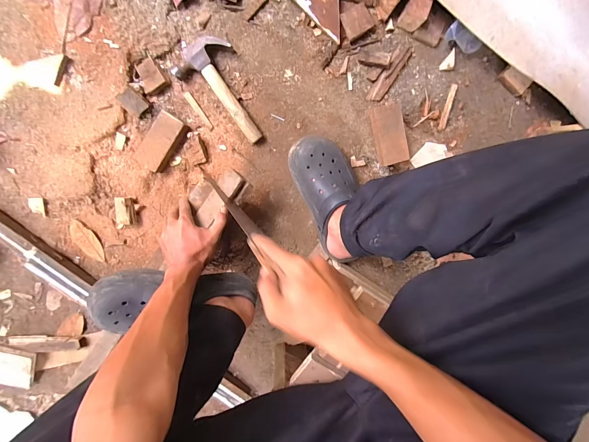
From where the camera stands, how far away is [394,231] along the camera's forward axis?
1.540 ft

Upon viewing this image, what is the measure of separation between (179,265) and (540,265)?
46.7cm

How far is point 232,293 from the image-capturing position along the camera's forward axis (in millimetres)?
540

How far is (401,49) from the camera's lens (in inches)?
23.46

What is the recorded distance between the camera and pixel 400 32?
599 millimetres

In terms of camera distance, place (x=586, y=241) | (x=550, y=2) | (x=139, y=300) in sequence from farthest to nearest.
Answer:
(x=550, y=2) > (x=139, y=300) > (x=586, y=241)

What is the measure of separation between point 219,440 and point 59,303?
57.4cm

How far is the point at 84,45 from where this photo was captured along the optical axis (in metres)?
0.587

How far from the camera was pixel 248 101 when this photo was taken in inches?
24.52

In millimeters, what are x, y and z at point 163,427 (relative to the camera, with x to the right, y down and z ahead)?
(-119, 188, 274)

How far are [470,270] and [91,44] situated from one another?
767 millimetres

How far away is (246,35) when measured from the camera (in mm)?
594

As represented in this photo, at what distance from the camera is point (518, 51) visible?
56.1 cm

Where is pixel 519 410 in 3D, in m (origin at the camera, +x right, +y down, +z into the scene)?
(0.234, 0.196, 0.311)

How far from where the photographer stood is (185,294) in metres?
0.431

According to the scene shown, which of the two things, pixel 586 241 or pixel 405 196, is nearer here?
pixel 586 241

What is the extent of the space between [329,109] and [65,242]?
2.115 feet

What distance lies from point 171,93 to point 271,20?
0.254m

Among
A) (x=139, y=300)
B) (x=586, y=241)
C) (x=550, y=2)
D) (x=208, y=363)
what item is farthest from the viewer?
(x=550, y=2)

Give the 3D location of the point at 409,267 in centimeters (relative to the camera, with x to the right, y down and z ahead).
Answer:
(27.0, 10.9, 69.8)

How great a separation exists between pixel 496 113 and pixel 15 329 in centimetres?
118.1

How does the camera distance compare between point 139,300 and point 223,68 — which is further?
point 223,68

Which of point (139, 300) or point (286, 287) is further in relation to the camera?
point (139, 300)
